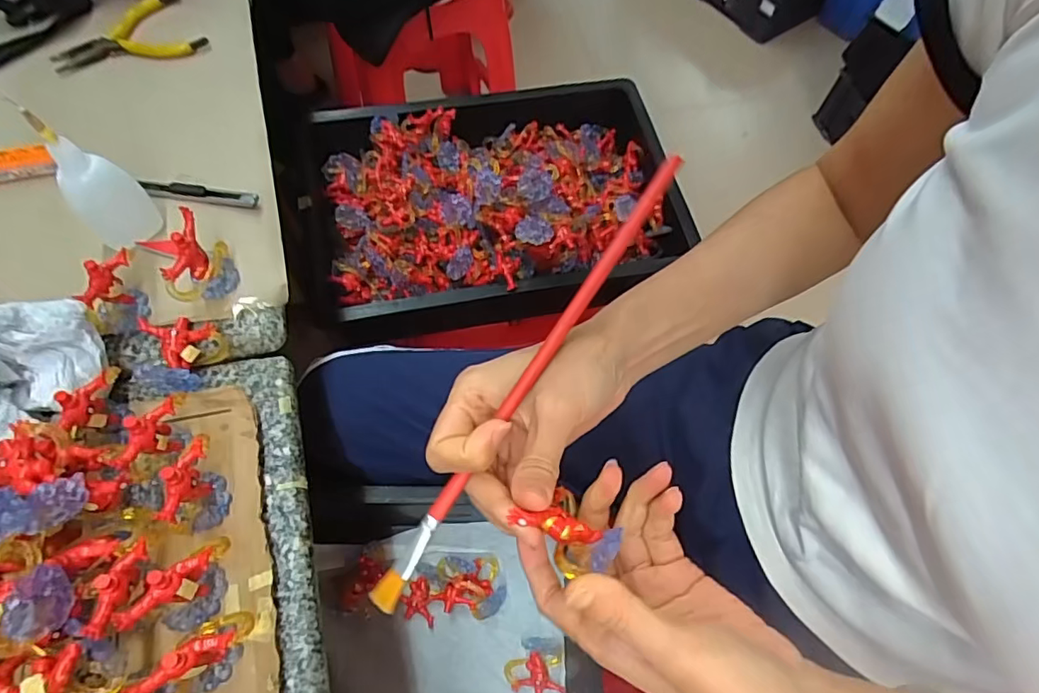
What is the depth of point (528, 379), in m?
0.264
